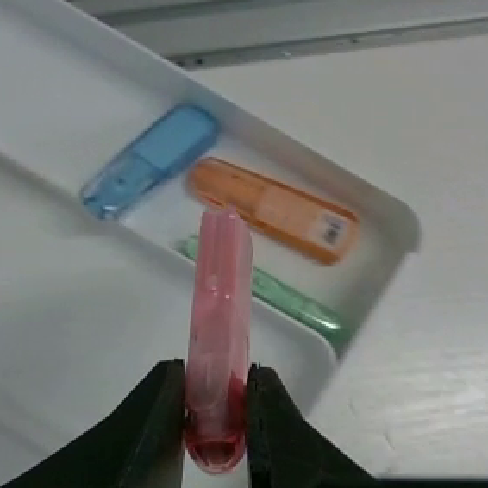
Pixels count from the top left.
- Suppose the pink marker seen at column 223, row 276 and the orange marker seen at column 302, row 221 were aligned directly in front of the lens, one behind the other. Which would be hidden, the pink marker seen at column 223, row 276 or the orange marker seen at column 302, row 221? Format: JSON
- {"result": "the orange marker"}
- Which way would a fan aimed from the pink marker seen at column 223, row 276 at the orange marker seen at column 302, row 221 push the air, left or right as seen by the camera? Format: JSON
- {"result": "right"}
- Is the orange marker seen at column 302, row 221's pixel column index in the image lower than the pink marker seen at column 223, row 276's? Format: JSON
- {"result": "no"}
